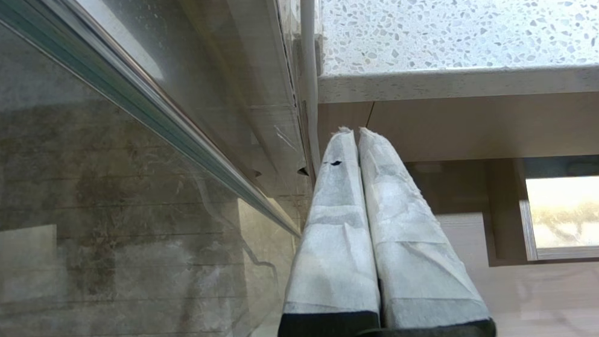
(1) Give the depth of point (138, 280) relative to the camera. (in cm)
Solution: 95.7 centimeters
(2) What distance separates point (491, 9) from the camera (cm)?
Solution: 23.5 centimeters
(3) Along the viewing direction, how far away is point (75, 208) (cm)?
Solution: 100.7 centimeters
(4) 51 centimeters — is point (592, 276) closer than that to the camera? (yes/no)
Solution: No
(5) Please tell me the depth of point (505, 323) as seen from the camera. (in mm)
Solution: 696 millimeters
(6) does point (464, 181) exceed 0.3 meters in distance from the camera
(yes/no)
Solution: Yes
